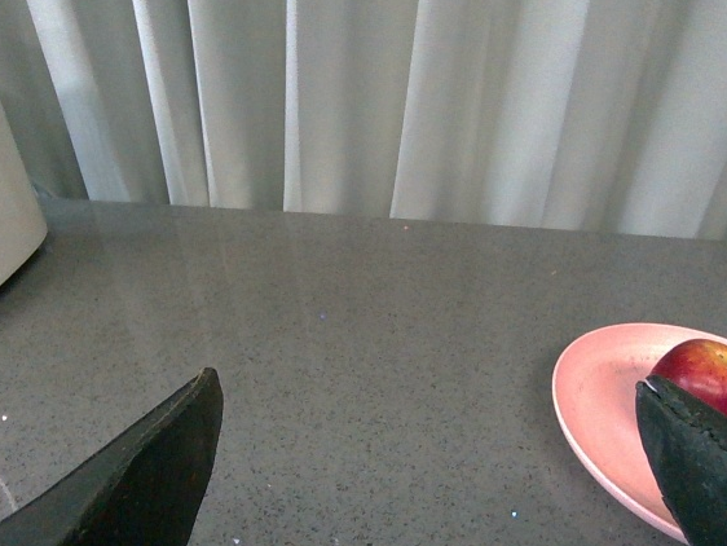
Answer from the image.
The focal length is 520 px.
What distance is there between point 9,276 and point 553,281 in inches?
24.1 inches
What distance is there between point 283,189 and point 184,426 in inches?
27.4 inches
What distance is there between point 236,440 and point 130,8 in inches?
22.0 inches
